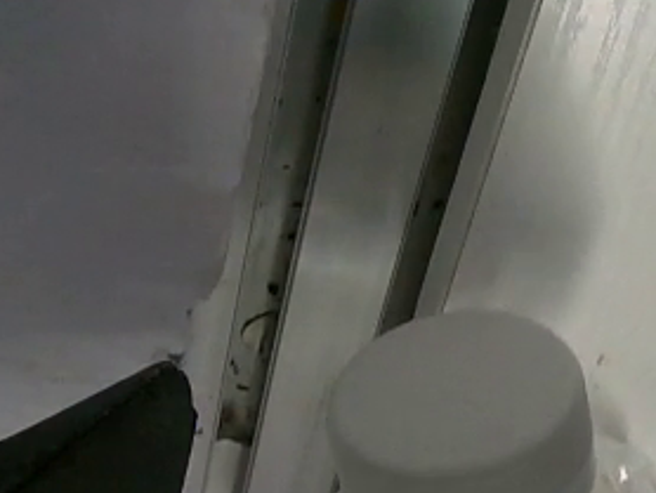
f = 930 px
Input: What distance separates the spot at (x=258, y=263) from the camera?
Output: 0.176 m
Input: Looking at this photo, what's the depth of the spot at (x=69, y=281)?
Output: 0.165 m
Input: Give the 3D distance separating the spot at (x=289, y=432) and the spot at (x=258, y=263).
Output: 0.040 m
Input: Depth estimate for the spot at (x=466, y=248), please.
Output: 0.167 m
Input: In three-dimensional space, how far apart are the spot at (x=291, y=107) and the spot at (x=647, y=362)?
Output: 0.089 m
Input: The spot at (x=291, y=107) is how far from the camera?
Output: 0.159 m
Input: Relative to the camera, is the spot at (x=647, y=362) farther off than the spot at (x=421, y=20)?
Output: Yes
